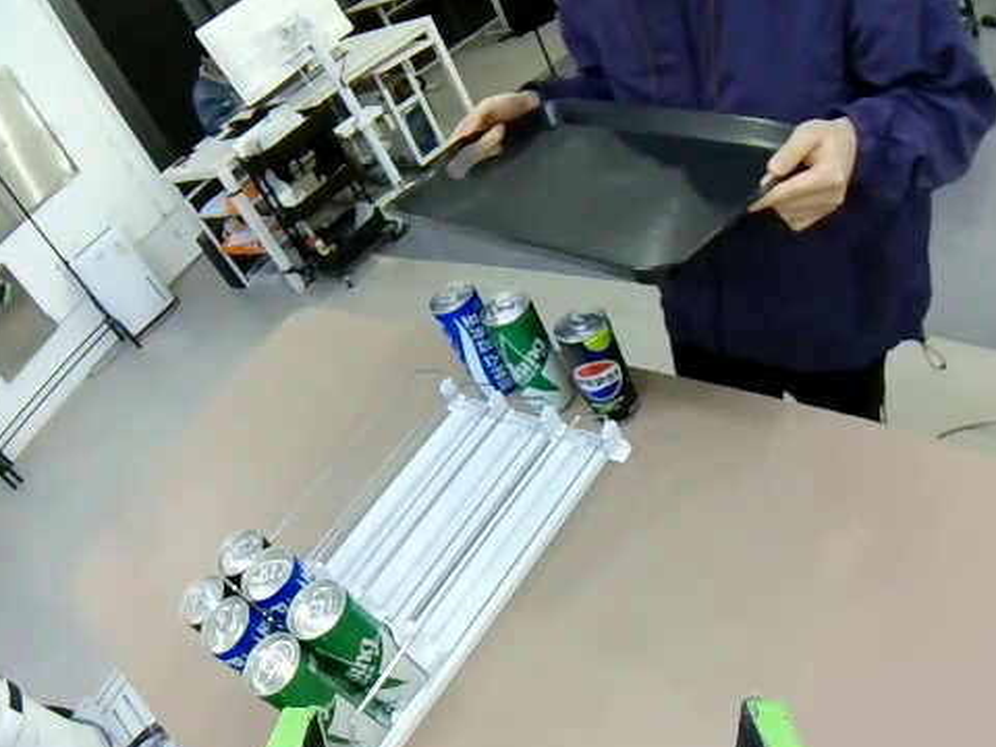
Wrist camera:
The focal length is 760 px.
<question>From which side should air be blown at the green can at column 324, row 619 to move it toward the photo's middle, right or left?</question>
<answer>left</answer>
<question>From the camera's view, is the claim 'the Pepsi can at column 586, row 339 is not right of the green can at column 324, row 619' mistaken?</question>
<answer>yes</answer>
